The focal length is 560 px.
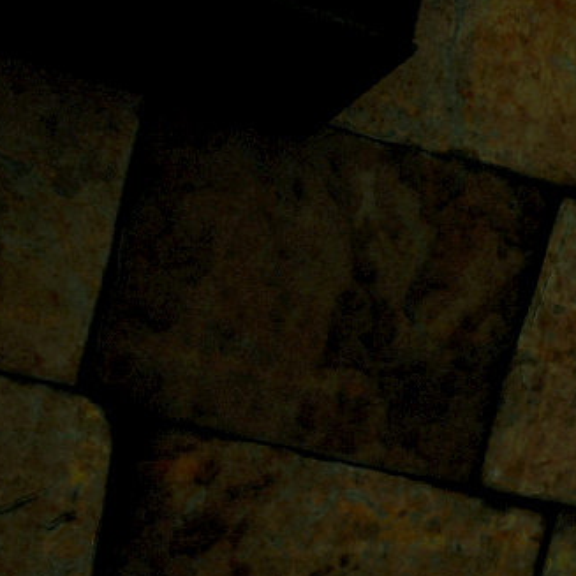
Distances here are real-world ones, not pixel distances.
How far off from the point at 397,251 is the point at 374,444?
41 cm

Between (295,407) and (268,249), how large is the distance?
1.07ft

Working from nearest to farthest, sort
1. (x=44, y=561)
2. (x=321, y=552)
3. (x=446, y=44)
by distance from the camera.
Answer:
(x=44, y=561) < (x=321, y=552) < (x=446, y=44)

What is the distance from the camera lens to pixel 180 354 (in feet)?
3.54

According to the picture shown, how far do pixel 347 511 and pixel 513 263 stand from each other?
25.7 inches

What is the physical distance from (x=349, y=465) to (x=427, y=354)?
0.29m

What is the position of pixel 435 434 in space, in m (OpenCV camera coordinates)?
(0.32, 0.32, 1.25)

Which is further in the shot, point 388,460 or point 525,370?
point 525,370

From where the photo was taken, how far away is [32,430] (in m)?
0.99

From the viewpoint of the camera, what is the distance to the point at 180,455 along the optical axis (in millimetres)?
1074

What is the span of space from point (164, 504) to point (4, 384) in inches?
15.2

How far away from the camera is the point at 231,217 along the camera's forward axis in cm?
112

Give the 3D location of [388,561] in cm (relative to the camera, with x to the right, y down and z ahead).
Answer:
(22, 60, 121)

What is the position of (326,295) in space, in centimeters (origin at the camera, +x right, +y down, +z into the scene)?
(7, 2, 117)

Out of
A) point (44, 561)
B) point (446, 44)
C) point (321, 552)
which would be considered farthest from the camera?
point (446, 44)

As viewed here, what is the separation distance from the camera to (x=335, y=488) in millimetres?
1174

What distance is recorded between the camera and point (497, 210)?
51.1 inches

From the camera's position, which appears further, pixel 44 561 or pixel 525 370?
pixel 525 370

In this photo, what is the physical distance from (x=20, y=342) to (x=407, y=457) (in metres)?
0.83

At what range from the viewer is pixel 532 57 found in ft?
4.35

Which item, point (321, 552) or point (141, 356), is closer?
point (141, 356)

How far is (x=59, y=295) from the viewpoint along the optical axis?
1.01 meters

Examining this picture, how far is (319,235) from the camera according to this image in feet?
3.84
